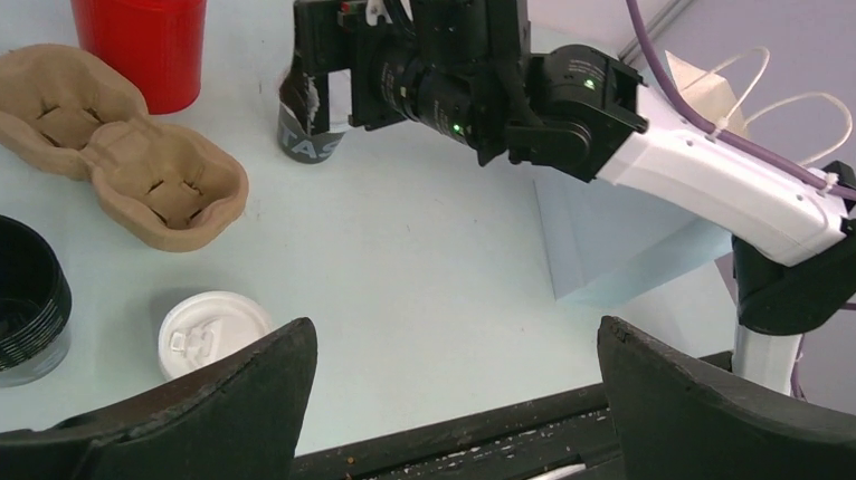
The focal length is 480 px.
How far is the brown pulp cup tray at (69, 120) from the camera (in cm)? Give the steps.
Actual span ~ 9.1 cm
Opposite edges: (83, 179), (143, 97)
Apparent span = sqrt((143 - 83)**2 + (179 - 97)**2) = 102 px
Depth = focal length * actual span / apparent span = 480 * 9.1 / 102 = 42.8 cm
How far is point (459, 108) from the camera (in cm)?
32.0
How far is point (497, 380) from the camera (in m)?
0.57
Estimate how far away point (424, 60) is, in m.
0.31
